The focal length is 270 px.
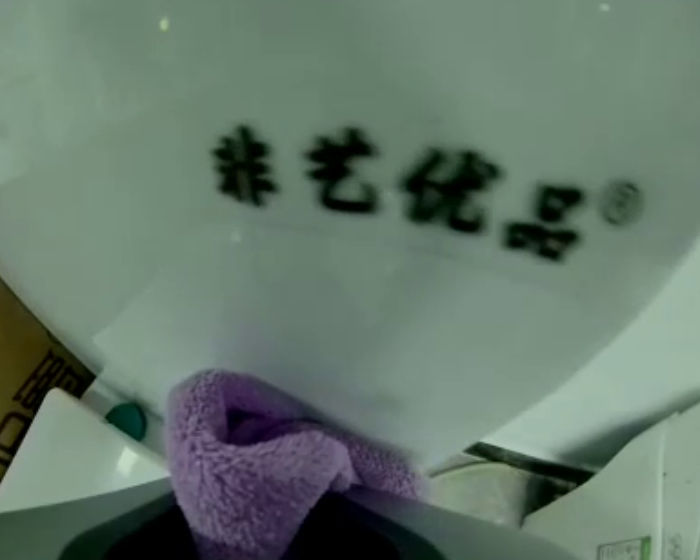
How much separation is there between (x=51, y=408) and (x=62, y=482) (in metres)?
0.09

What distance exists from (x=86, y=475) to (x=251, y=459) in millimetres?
266

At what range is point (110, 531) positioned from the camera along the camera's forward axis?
2.8 centimetres

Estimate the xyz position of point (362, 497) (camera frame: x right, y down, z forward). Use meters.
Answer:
(0.008, 0.065, 0.071)

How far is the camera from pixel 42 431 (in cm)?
13.9

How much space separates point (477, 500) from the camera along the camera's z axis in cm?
54.9

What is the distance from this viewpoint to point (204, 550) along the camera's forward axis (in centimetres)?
4.8

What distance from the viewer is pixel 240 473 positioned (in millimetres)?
54

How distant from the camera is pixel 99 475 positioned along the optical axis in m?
0.14

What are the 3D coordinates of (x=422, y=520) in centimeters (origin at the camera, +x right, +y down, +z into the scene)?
(2.4, 6.1, 5.8)

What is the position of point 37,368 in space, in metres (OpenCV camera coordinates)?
(-0.348, 0.084, 0.168)

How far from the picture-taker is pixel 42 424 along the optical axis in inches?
5.62

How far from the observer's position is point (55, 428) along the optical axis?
0.481ft

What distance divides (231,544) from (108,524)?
0.04 metres

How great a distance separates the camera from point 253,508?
0.174 ft

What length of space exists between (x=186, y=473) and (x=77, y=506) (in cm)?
3.3

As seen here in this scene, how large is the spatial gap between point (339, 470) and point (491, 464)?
75.9 centimetres

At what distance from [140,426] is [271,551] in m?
0.25
